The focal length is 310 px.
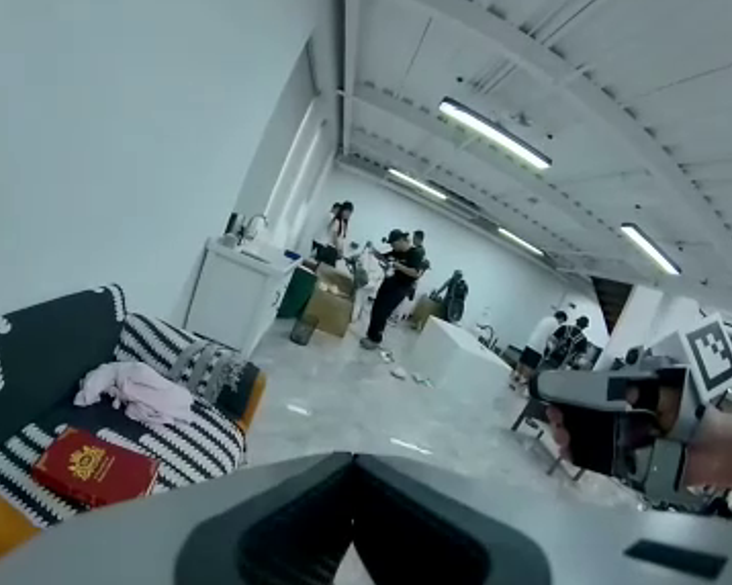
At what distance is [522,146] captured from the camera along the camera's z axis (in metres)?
2.45

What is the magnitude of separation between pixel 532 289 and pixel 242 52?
16.586 feet

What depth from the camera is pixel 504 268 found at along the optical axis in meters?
4.78

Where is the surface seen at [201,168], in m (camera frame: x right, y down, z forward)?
(-0.775, -0.599, 1.311)

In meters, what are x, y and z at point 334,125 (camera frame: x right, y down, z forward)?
(-0.430, -2.374, 4.100)

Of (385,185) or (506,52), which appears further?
(385,185)

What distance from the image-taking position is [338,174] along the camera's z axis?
15.140 ft

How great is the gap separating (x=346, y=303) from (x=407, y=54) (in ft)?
8.41

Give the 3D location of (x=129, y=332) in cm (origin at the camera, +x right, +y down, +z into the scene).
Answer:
(-86.6, 13.9, 95.2)

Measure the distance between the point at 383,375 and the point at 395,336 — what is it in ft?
4.79

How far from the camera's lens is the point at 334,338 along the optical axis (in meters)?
3.44

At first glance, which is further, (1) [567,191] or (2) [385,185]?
(2) [385,185]

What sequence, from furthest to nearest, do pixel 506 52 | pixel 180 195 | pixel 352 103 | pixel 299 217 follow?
pixel 299 217 > pixel 352 103 > pixel 506 52 > pixel 180 195

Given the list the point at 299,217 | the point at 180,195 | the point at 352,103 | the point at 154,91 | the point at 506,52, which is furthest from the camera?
the point at 299,217

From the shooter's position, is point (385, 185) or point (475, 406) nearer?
point (475, 406)

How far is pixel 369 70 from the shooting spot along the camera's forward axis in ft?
9.50

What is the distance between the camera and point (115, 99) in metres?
0.64

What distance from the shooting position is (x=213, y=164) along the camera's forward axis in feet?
4.62

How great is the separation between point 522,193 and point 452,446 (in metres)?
3.69

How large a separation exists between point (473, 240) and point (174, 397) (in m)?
4.66

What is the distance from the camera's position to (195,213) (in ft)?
4.70

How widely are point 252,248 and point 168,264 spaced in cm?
91.0

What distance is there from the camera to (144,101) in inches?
29.89
